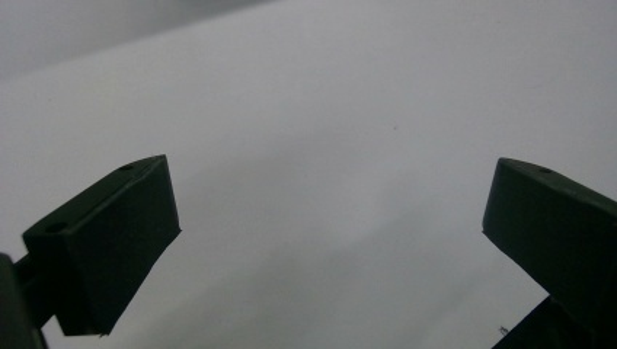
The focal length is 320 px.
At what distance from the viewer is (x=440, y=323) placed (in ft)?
0.400

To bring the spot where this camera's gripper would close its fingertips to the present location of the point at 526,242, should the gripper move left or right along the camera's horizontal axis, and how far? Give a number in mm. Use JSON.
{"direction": "right", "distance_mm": 45}

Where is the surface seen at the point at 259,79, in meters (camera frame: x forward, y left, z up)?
(0.198, 0.031, 0.060)

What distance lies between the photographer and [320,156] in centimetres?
16.6

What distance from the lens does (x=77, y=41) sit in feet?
0.700

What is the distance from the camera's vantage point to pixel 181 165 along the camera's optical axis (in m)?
0.159

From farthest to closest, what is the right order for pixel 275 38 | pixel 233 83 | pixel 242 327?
pixel 275 38
pixel 233 83
pixel 242 327

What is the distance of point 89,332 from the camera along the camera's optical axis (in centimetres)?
6.2

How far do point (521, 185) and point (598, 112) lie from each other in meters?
0.173

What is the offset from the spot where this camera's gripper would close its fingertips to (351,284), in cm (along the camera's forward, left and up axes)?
(1.8, -0.8, -4.3)

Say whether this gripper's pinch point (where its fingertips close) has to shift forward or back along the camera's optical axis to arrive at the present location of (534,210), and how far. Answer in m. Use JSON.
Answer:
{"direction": "back", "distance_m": 0.035}

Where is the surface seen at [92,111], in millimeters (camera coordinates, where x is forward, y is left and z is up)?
(178, 123, 36)

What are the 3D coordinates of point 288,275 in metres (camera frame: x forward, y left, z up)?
(0.130, 0.008, -0.042)

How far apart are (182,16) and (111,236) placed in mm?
220

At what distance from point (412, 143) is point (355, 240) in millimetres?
68

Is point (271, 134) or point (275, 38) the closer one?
point (271, 134)

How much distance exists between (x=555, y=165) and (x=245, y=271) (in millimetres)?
169

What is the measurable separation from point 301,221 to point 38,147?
0.466 ft

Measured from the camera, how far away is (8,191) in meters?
0.147

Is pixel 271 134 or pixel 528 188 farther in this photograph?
pixel 271 134

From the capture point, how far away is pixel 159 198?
8.3 centimetres

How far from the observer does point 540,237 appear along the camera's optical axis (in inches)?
2.94

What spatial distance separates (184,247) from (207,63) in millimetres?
126

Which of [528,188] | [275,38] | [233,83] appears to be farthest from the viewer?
[275,38]

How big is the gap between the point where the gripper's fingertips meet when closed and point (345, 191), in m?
0.044

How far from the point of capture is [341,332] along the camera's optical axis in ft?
0.393

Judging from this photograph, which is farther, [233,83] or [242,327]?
[233,83]
